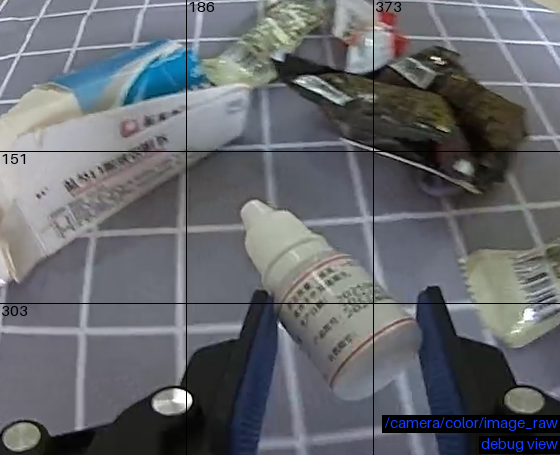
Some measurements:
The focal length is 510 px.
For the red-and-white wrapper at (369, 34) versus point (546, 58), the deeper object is point (546, 58).
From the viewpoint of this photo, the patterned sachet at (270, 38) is 8.8 inches away.
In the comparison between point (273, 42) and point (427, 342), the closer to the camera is point (427, 342).
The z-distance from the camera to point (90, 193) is 6.6 inches.
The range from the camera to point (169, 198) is 7.1 inches.
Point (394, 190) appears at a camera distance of 7.2 inches.
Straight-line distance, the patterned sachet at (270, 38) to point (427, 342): 6.8 inches.
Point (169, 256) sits 6.6 inches from the camera.
